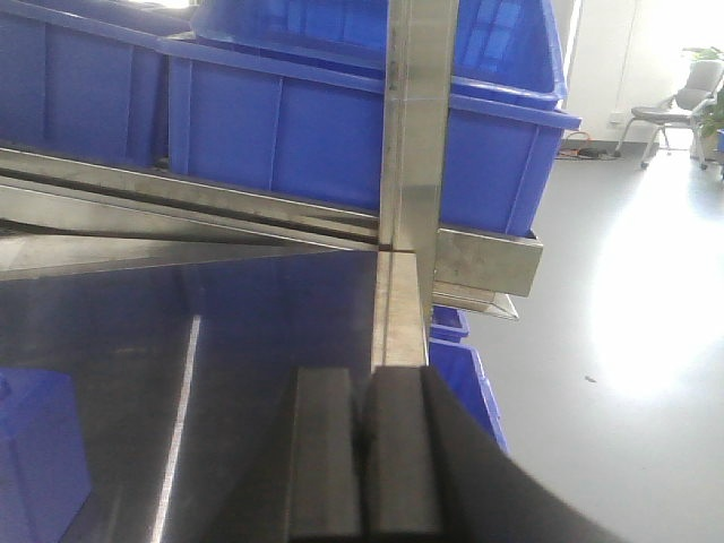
Question: So how far away from us is the point at [365, 343] in this picture (mm)? Answer in a sentence.
Answer: It's 430 millimeters away.

Question: what depth is the point at [654, 479] at
Answer in mm. Tell me briefly.
Answer: Close to 1286 millimeters.

Question: Which is the far one, the point at [23, 463] or the point at [329, 18]? Tell me briefly.
Answer: the point at [329, 18]

